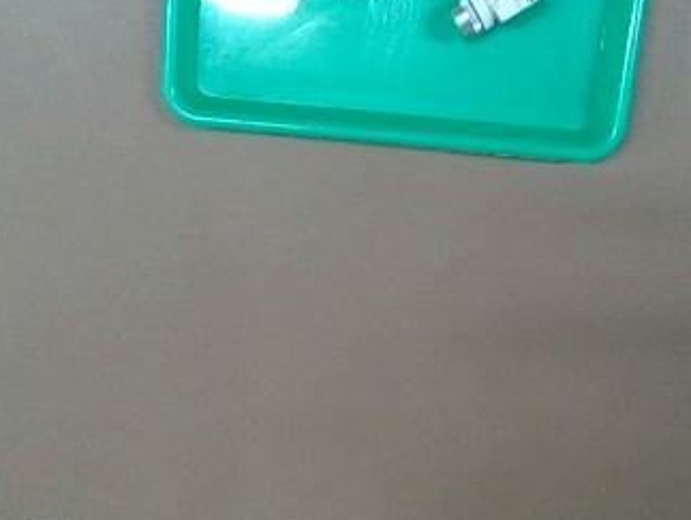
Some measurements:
From where this photo was taken, how far away is pixel (503, 448)? Reply in plain English.

Around 67.8 cm.

How distant is pixel (503, 448) from pixel (137, 247)? Reply in plain English.

Looks like 33.7 cm.

What's the range from the camera to the green tray seen at (409, 135)? Reply in plain English.

The green tray seen at (409, 135) sits about 60.2 cm away.

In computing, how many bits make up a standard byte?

Eight bits

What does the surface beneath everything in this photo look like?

It is a plain, flat, brownish-grey surface.

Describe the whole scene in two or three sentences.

A shiny green tray with rounded corners sits at the top of the view, partly cut off by the edge of the photo. A small silvery metallic object lies inside it, and a bright reflection shows on the tray's left side. The rest of the view is a bare brownish-grey surface.

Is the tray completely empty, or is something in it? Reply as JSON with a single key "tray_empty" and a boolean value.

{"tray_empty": false}

